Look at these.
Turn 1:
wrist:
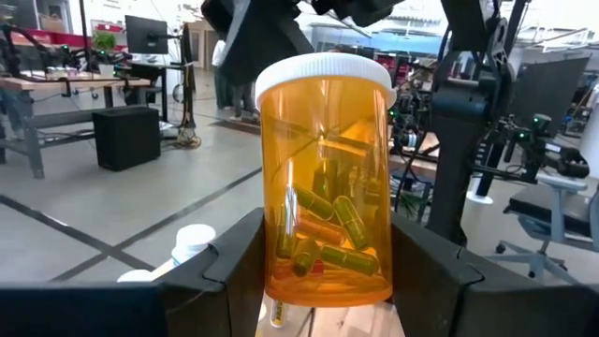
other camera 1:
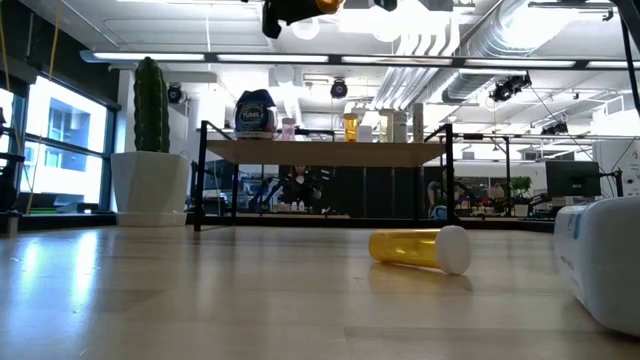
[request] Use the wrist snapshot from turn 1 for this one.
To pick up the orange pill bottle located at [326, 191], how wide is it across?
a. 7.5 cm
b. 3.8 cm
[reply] b
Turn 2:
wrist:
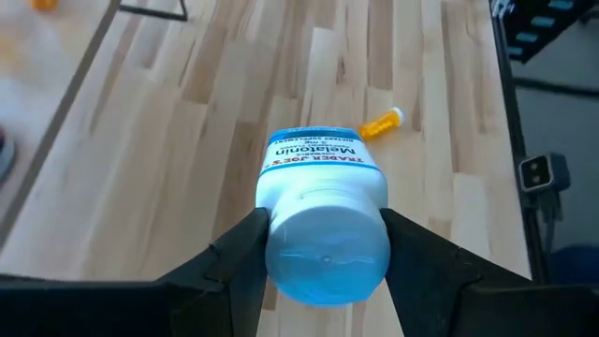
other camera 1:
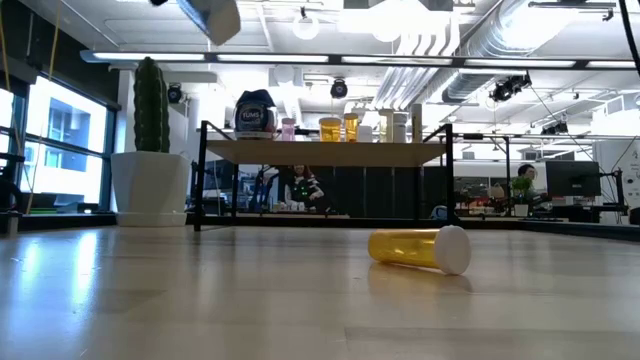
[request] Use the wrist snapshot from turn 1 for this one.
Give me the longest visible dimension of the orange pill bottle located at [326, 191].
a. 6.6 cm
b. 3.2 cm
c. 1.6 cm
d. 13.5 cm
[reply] a
